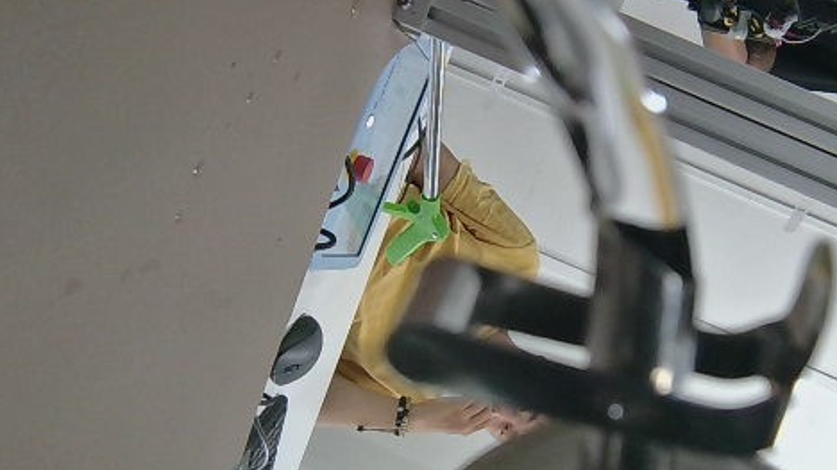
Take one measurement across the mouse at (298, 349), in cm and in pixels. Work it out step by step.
Actual size ≈ 9.1 cm
Opposite edges: (281, 384), (314, 319)
Size in the image = √((314 - 281)² + (384 - 319)²) = 73 px
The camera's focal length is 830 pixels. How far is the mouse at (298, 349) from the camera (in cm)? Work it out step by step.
Depth = focal length × actual size / size in the image = 830 × 9.1 / 73 = 103.5 cm
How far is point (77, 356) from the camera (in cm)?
35.7
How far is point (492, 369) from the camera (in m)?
0.156
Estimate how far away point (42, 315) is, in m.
0.317
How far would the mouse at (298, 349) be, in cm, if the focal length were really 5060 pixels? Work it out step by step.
Depth = focal length × actual size / size in the image = 5060 × 9.1 / 73 = 630.8 cm
